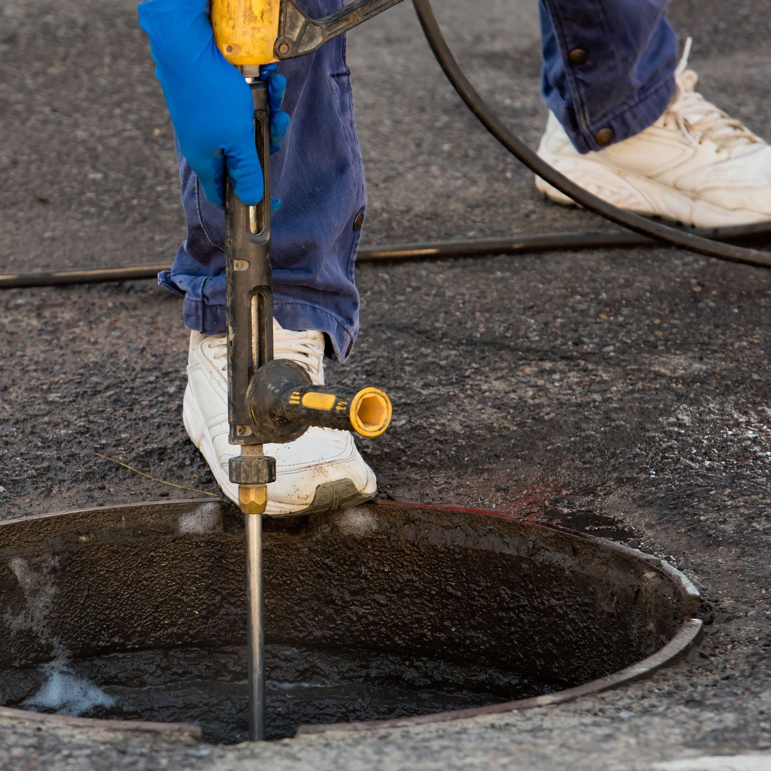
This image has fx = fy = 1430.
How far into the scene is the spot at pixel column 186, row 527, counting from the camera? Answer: approximately 46.2 inches
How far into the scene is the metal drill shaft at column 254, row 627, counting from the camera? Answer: approximately 39.9 inches
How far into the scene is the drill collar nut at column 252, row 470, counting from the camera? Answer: approximately 38.7 inches
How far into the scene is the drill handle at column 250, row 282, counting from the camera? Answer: approximately 38.1 inches
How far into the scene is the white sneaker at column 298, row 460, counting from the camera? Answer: approximately 44.8 inches
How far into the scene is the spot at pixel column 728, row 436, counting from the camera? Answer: approximately 48.8 inches
